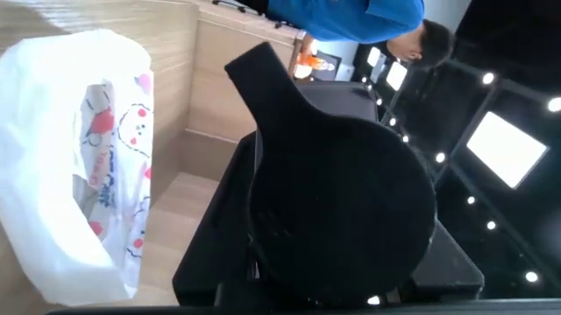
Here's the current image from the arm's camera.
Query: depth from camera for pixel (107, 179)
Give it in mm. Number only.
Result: 433
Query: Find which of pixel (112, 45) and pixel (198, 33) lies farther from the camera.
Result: pixel (198, 33)
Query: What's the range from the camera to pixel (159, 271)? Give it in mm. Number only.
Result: 577
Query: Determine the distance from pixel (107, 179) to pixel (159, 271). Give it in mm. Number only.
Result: 247
